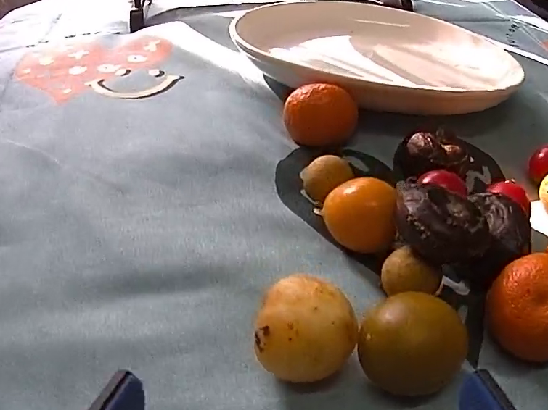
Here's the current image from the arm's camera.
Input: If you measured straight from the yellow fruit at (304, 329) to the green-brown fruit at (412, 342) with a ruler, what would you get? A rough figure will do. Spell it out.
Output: Four centimetres.
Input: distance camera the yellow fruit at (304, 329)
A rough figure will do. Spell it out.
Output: Fifteen centimetres.
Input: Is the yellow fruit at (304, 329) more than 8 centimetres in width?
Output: No.
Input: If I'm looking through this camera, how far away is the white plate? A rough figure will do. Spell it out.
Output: Thirty-eight centimetres.
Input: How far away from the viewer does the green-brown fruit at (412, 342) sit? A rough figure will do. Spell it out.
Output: Fifteen centimetres.
